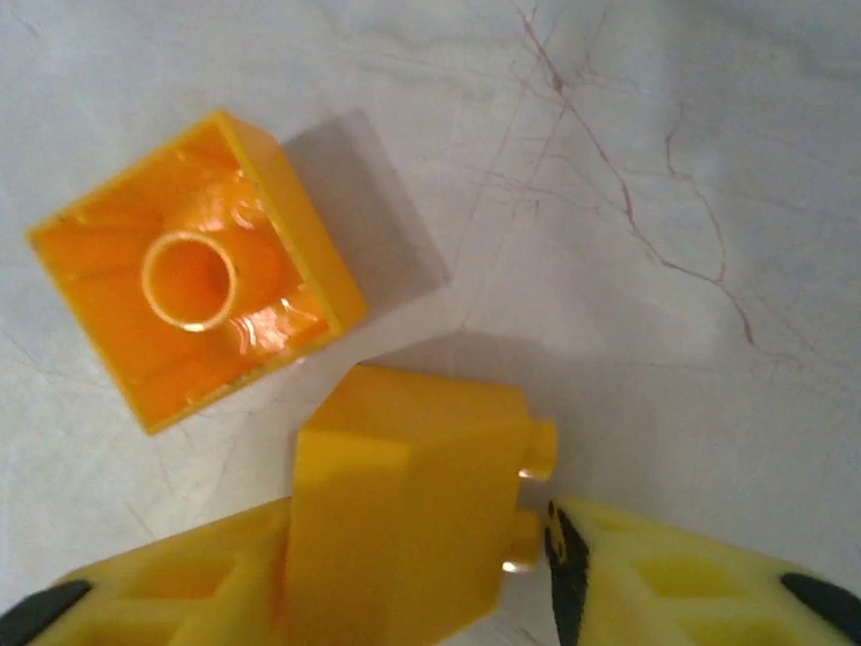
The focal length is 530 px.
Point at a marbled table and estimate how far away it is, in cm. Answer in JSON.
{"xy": [646, 202], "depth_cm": 8.3}
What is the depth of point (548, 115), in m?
0.08
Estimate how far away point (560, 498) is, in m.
0.09
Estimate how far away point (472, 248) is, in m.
0.09
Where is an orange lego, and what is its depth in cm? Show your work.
Position in the image: (189, 269)
Endpoints: (91, 338), (312, 203)
Apparent size = √((312 - 91)² + (338 - 203)²) = 259 px
Actual size ≈ 3.5 cm
Distance from the camera = focal length · actual size / apparent size = 530 · 3.5 / 259 = 7.2 cm
